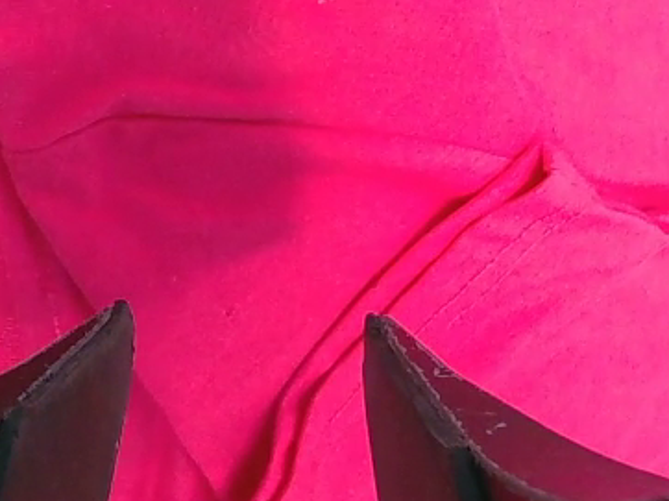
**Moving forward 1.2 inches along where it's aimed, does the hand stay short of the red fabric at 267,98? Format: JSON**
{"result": true}

